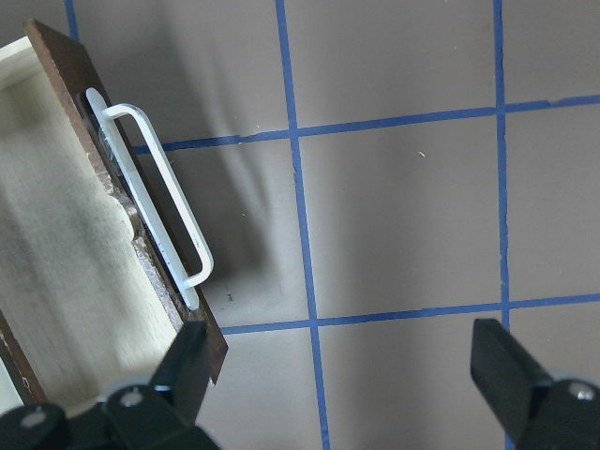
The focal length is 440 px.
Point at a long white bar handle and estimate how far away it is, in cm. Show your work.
Pixel: (107, 114)
Endpoints: (115, 105), (200, 282)
Size in pixels = sqrt((200 - 115)^2 + (282 - 105)^2) = 196 px
Real size ≈ 16.4 cm
Distance from the camera = focal length * real size / size in pixels = 440 * 16.4 / 196 = 36.8 cm
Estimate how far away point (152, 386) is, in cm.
10.8
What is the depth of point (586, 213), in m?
0.519
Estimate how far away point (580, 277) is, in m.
0.534
